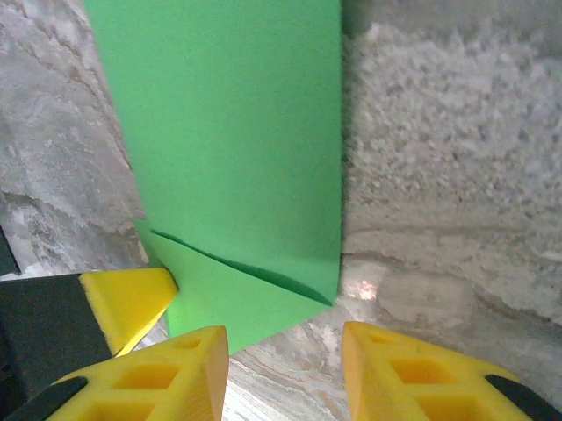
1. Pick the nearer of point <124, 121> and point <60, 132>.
point <124, 121>
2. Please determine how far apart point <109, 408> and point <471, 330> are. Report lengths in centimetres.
7.9
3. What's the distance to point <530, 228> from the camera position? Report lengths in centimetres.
6.7
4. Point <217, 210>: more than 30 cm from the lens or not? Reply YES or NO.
NO.
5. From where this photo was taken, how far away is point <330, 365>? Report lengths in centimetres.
11.7
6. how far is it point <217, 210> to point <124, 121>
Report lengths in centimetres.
6.1
